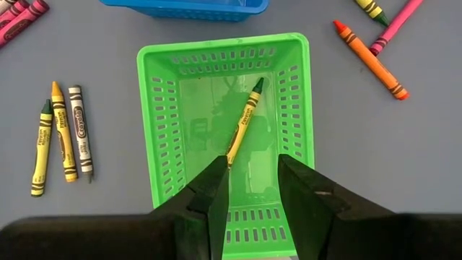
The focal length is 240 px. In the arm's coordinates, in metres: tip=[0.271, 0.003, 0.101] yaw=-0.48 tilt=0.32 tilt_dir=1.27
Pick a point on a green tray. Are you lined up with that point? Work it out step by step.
Green tray: pixel (199, 76)
Spot straight below the gripper: (248, 145)
Offset right in the picture: about -0.044 m
Offset up in the picture: about 0.061 m
Picture right, in the arm's axes = (cos(yaw), sin(yaw)) = (cos(-0.48), sin(-0.48)) = (0.887, -0.462)
Picture up, in the arm's axes = (-sin(yaw), cos(yaw)) = (0.462, 0.887)
Move = offset right * picture right + offset up * picture up = -0.044 * (0.887, -0.462) + 0.061 * (0.462, 0.887) = (-0.011, 0.074) m
New position = tip + move = (0.271, 0.003) + (-0.011, 0.074) = (0.260, 0.077) m
Length of the move = sqrt((-0.011)^2 + 0.074^2) = 0.075 m
Lined up (within 0.02 m)? 0.075 >= 0.02, so no
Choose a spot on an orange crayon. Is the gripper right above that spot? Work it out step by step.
Orange crayon: pixel (395, 87)
Spot straight below the gripper: (248, 145)
Offset right in the picture: about 0.125 m
Offset up in the picture: about 0.052 m
Picture right, in the arm's axes = (cos(yaw), sin(yaw)) = (cos(-0.48), sin(-0.48)) = (0.887, -0.462)
Picture up, in the arm's axes = (-sin(yaw), cos(yaw)) = (0.462, 0.887)
Move = offset right * picture right + offset up * picture up = 0.125 * (0.887, -0.462) + 0.052 * (0.462, 0.887) = (0.135, -0.012) m
New position = tip + move = (0.271, 0.003) + (0.135, -0.012) = (0.406, -0.009) m
Length of the move = sqrt(0.135^2 + (-0.012)^2) = 0.136 m
Lined up (within 0.02 m)? 0.136 >= 0.02, so no
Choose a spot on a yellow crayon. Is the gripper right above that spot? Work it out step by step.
Yellow crayon: pixel (56, 94)
Spot straight below the gripper: (248, 145)
Offset right in the picture: about -0.172 m
Offset up in the picture: about 0.045 m
Picture right, in the arm's axes = (cos(yaw), sin(yaw)) = (cos(-0.48), sin(-0.48)) = (0.887, -0.462)
Picture up, in the arm's axes = (-sin(yaw), cos(yaw)) = (0.462, 0.887)
Move = offset right * picture right + offset up * picture up = -0.172 * (0.887, -0.462) + 0.045 * (0.462, 0.887) = (-0.132, 0.119) m
New position = tip + move = (0.271, 0.003) + (-0.132, 0.119) = (0.139, 0.122) m
Length of the move = sqrt((-0.132)^2 + 0.119^2) = 0.178 m
Lined up (within 0.02 m)? 0.178 >= 0.02, so no
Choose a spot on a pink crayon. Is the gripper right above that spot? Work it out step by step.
Pink crayon: pixel (403, 17)
Spot straight below the gripper: (248, 145)
Offset right in the picture: about 0.128 m
Offset up in the picture: about 0.109 m
Picture right, in the arm's axes = (cos(yaw), sin(yaw)) = (cos(-0.48), sin(-0.48)) = (0.887, -0.462)
Picture up, in the arm's axes = (-sin(yaw), cos(yaw)) = (0.462, 0.887)
Move = offset right * picture right + offset up * picture up = 0.128 * (0.887, -0.462) + 0.109 * (0.462, 0.887) = (0.164, 0.038) m
New position = tip + move = (0.271, 0.003) + (0.164, 0.038) = (0.435, 0.041) m
Length of the move = sqrt(0.164^2 + 0.038^2) = 0.168 m
Lined up (within 0.02 m)? 0.168 >= 0.02, so no
